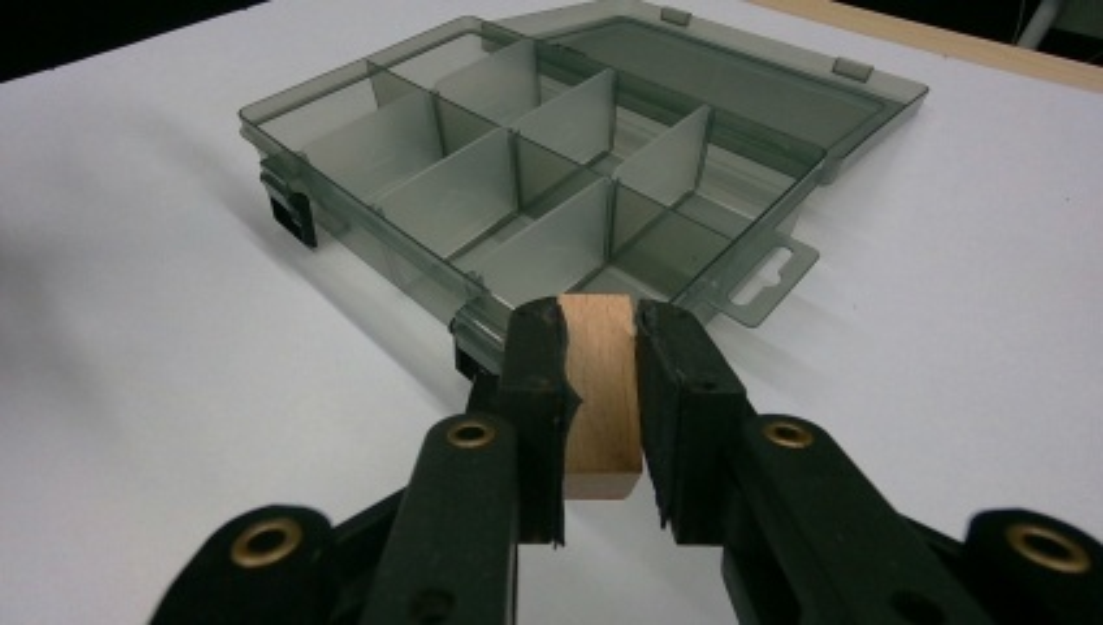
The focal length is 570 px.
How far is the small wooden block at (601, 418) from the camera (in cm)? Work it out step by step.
True span ~ 3.5 cm
Edge pixels: (598, 294), (604, 497)
Apparent span = sqrt((604 - 598)**2 + (497 - 294)**2) = 203 px
Depth = focal length * true span / apparent span = 570 * 3.5 / 203 = 9.8 cm
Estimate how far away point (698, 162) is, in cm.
23.7
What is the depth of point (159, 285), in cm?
22.3
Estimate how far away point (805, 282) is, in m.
0.215
